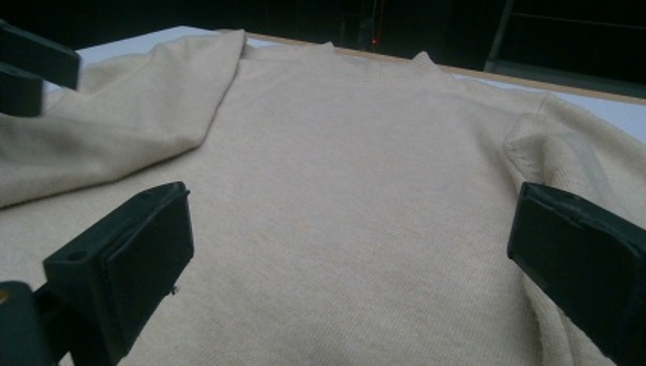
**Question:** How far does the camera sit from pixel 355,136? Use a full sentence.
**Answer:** In this image, the depth of pixel 355,136 is roughly 27.4 cm.

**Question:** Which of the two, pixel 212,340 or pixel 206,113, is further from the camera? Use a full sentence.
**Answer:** For pixel 212,340 versus pixel 206,113, the deeper object is pixel 206,113.

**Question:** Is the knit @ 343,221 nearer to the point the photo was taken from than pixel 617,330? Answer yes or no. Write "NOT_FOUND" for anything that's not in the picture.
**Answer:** No.

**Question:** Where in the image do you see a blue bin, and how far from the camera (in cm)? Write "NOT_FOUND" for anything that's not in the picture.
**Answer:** NOT_FOUND

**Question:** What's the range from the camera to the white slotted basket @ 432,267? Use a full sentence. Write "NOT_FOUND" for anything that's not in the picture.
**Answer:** NOT_FOUND

